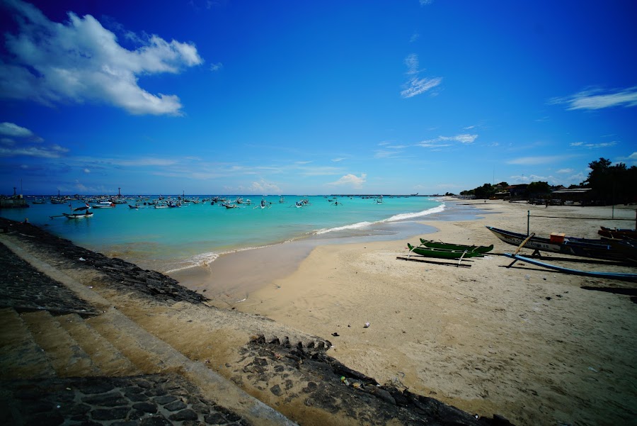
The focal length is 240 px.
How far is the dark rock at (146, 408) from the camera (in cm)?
294.5
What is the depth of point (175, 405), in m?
3.076
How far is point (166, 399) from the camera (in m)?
3.166
